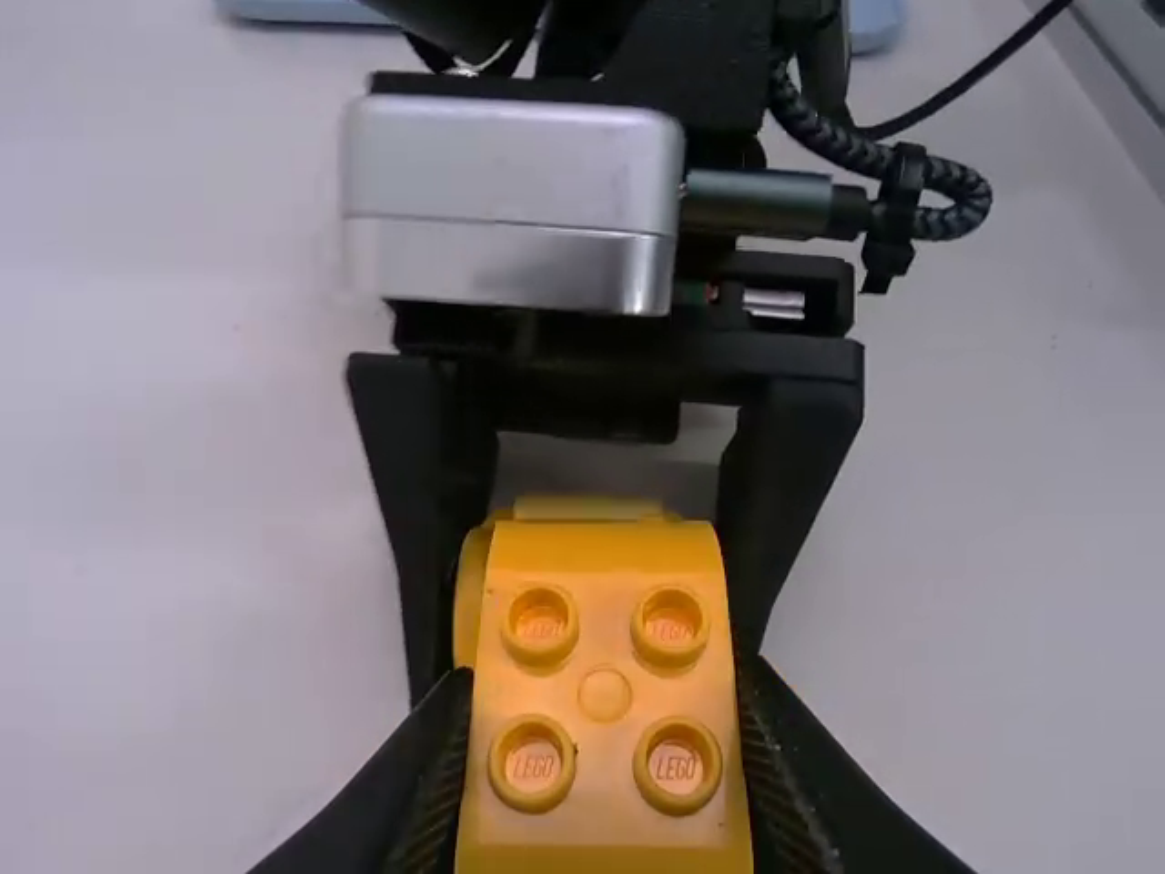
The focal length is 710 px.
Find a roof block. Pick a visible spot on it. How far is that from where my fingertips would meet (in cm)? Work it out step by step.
Where the fingertips would meet: pixel (601, 701), depth ≈ 9.5 cm
Roof block: pixel (605, 621), depth ≈ 9.0 cm
Ahead = object depth - fingertip depth = 9.0 - 9.5 = -0.5 cm
Right of the fingertips ≈ 0.0 cm
Down from the fingertips ≈ -1.2 cm
Distance = sqrt(ahead^2 + right^2 + down^2) = sqrt((-0.5)^2 + 0.0^2 + (-1.2)^2) = 1.3 cm
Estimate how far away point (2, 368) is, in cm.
22.6
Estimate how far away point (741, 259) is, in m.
0.143
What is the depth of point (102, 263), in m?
0.260
